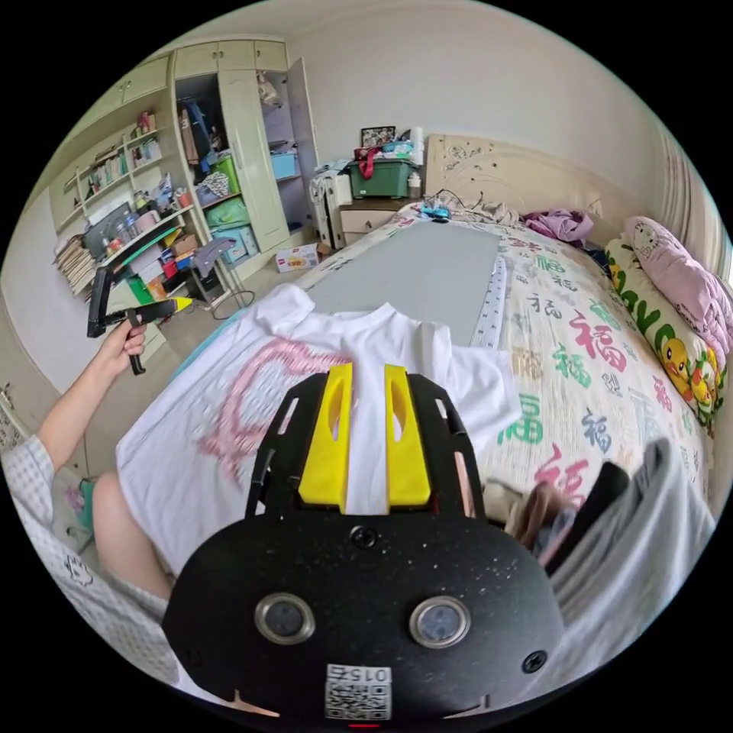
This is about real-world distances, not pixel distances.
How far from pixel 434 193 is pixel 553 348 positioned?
7.652 feet

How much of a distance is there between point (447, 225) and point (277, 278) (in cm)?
206.1

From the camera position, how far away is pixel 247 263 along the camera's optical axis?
2.520m

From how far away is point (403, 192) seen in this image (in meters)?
1.847

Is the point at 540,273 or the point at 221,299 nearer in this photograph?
the point at 540,273

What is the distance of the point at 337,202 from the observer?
201.1 cm

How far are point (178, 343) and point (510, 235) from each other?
133.08 inches

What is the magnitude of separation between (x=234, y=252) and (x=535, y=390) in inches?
135.47

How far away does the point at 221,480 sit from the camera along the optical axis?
326 millimetres

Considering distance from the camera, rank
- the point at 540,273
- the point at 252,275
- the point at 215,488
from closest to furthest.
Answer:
the point at 215,488 < the point at 540,273 < the point at 252,275

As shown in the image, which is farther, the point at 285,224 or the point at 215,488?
the point at 285,224

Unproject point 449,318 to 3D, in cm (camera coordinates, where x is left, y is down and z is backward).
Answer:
(-25.6, -16.9, -61.4)

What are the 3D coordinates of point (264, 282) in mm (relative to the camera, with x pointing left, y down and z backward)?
(1273, -1147, -2423)

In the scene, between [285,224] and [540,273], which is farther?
[285,224]

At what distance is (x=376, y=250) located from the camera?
1025 mm

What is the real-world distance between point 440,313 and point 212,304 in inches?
110.32

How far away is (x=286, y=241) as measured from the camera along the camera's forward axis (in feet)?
9.420

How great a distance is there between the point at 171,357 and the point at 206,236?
60.00 inches

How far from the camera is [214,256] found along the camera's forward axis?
5.159 feet

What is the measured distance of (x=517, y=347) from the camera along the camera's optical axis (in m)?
0.527

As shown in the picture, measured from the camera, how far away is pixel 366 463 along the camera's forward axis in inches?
14.86

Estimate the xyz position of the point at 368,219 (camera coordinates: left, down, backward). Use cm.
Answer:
(-3.5, -158.0, -189.1)

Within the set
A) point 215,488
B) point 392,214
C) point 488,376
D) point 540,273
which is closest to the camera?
point 215,488
